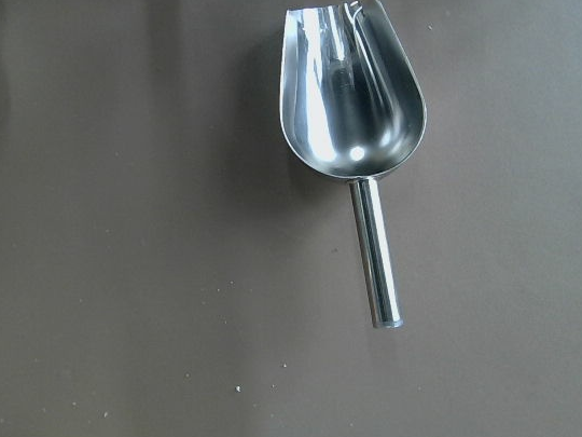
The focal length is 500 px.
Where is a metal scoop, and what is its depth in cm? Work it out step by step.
Position in the image: (351, 105)
Opposite edges: (338, 5), (382, 326)
Size in pixels = sqrt((382 - 338)^2 + (326 - 5)^2) = 324 px
Actual size ≈ 23.5 cm
Depth = focal length * actual size / size in pixels = 500 * 23.5 / 324 = 36.3 cm
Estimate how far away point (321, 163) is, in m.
0.34
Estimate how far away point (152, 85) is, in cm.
38.7
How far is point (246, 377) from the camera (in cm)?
35.8
